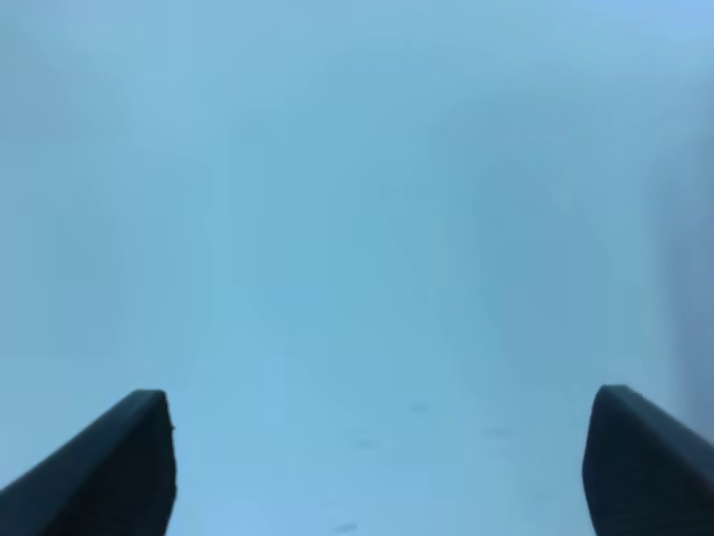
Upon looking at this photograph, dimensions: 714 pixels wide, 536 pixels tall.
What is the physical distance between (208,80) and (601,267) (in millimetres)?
180

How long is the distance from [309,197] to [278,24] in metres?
0.073

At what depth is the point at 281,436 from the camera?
10.99 inches

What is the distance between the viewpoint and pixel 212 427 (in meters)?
0.279

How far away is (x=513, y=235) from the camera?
28.0cm

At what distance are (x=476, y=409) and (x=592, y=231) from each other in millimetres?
87

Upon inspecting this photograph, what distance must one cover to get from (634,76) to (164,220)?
202mm

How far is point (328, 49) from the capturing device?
0.284m

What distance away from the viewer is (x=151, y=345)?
281 millimetres

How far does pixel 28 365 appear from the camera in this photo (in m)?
0.281

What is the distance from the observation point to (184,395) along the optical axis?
0.918 feet

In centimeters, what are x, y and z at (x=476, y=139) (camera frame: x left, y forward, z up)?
(-5.0, 28.1, 5.2)

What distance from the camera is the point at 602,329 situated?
27.8 cm

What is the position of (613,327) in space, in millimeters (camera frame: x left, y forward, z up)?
(-105, 278, -25)

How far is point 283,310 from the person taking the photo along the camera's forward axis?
280mm

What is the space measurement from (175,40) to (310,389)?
0.509ft

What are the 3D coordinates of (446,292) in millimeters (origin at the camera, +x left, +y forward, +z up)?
(-38, 279, -11)

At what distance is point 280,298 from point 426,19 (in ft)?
0.429
